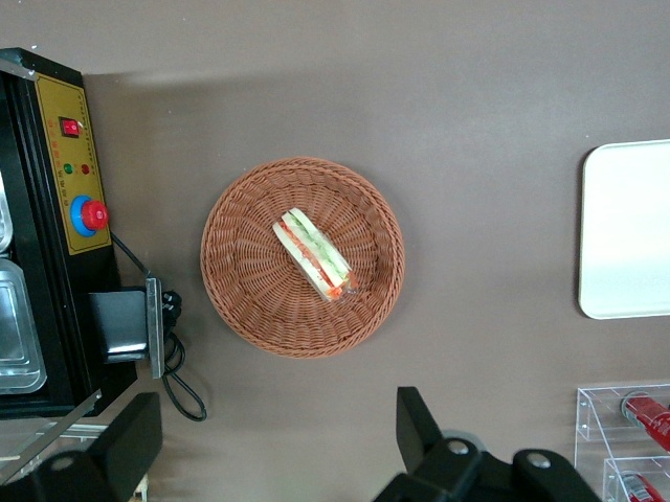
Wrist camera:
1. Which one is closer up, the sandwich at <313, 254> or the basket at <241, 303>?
the sandwich
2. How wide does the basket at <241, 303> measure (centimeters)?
approximately 29.2 centimeters
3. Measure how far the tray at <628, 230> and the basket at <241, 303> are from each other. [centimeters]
approximately 59.5 centimeters
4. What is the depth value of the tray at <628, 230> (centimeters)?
approximately 60.5 centimeters
